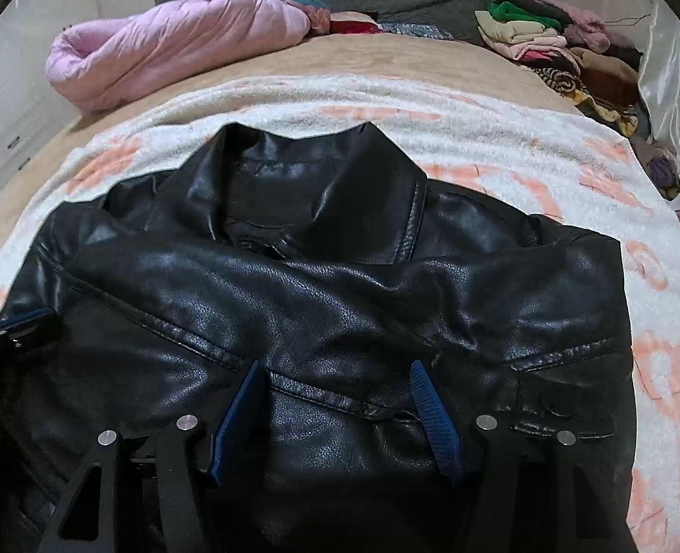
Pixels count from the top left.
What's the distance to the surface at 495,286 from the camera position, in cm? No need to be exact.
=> 12 centimetres.
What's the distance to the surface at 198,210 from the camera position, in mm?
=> 160 millimetres.
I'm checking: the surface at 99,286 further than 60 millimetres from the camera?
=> Yes.
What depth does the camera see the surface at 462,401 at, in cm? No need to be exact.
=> 8 centimetres.
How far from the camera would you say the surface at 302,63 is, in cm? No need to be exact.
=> 53 centimetres.
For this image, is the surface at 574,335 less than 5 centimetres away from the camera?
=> No.
